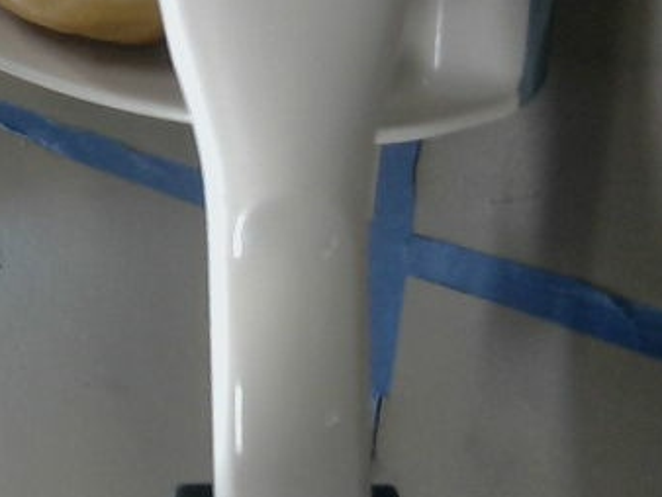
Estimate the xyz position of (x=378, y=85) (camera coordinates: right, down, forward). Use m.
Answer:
(0.007, -0.023, 0.126)

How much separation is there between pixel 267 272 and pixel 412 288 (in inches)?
3.49

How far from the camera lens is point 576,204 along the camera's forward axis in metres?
0.18

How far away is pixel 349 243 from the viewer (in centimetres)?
12.7

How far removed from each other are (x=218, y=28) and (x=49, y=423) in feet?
0.74

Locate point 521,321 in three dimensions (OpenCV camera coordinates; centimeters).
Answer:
(3.9, 1.5, 19.5)

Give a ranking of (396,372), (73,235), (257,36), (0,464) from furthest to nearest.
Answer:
(0,464)
(73,235)
(396,372)
(257,36)

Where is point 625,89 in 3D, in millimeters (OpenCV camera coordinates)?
(53, -29, 169)

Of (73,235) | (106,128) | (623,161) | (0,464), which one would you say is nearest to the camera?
(623,161)

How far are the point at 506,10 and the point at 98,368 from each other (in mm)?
174

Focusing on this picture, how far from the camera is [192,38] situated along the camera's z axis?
12.1cm

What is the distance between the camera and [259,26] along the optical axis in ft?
0.39

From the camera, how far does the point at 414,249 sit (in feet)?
0.67

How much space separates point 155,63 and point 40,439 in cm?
18.6

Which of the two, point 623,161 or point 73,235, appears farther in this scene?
point 73,235

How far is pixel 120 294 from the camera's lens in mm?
268

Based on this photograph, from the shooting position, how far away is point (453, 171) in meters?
0.19

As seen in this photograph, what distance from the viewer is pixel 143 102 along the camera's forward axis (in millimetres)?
170

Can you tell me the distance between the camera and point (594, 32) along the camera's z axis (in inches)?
6.67

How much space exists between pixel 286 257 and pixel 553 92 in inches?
3.07

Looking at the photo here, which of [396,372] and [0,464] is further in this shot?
[0,464]

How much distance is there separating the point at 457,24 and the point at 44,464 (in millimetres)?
224

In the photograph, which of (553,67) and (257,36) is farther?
(553,67)
